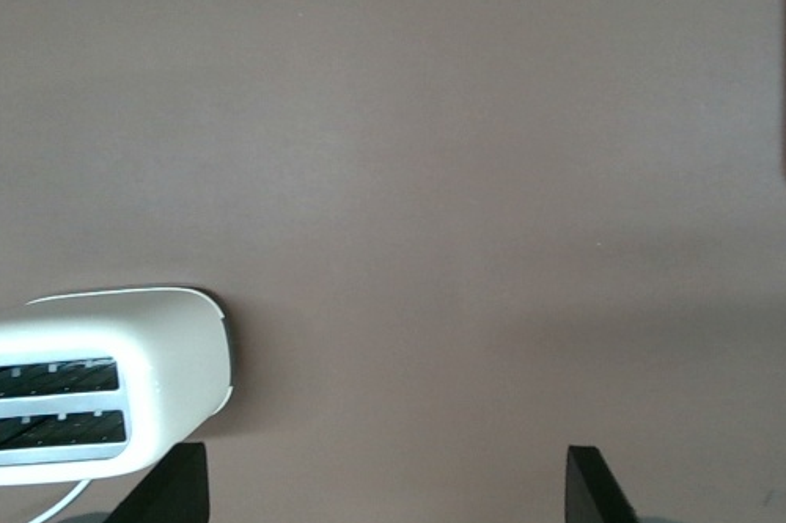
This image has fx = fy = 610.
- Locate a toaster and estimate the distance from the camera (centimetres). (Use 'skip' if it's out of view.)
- (73, 388), 50.3 centimeters
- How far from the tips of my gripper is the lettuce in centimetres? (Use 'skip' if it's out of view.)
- skip
